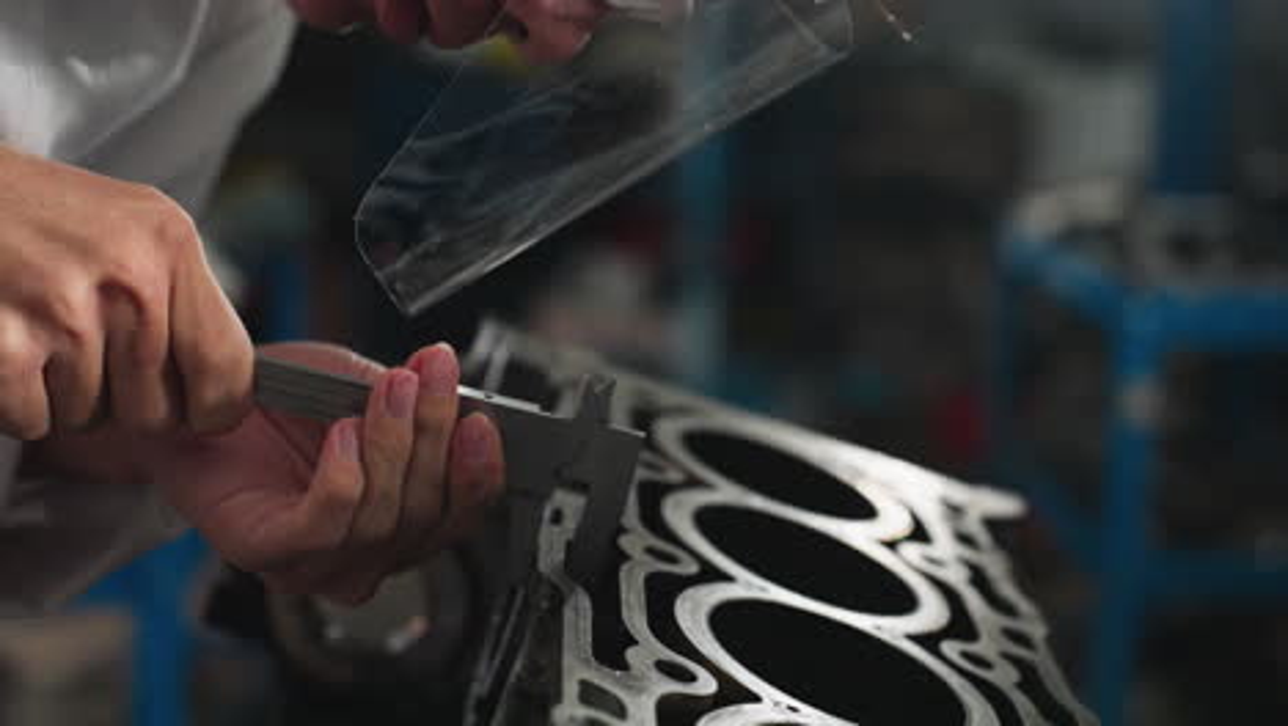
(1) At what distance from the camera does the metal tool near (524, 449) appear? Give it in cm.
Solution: Approx. 82.7cm.
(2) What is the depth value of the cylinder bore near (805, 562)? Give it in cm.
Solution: Approx. 86.5cm.
